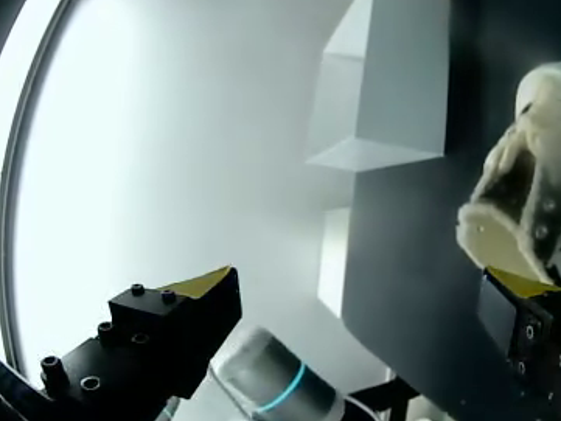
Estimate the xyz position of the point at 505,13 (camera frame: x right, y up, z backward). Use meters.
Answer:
(0.270, 0.243, -0.280)

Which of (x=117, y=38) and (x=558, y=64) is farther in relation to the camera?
(x=117, y=38)

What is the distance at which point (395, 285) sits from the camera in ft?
1.792

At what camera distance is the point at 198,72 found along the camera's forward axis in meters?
1.690

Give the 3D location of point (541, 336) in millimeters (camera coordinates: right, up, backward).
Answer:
(64, -37, -61)

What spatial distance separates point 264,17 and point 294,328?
70.17 inches

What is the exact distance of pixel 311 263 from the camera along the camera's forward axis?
1750 mm

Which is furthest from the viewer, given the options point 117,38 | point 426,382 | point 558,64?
point 117,38

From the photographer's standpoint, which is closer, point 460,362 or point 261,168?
point 460,362

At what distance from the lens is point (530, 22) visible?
0.785 ft

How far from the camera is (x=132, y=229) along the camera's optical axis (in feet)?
5.518

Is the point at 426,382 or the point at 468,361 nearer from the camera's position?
the point at 468,361

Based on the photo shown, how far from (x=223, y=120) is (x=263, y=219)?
0.567 m

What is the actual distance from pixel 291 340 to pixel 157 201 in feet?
3.378

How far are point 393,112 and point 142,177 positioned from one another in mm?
1562

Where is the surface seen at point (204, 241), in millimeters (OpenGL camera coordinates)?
(-406, -169, -1709)

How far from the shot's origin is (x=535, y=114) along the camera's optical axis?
16.9 centimetres

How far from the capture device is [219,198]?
5.618 feet

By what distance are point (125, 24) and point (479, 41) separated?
2032 mm

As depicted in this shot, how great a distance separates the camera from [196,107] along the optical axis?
169.5 cm

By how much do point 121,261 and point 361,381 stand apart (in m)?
1.524

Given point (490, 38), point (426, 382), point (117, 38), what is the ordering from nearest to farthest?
point (490, 38) < point (426, 382) < point (117, 38)

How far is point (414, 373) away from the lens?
440mm
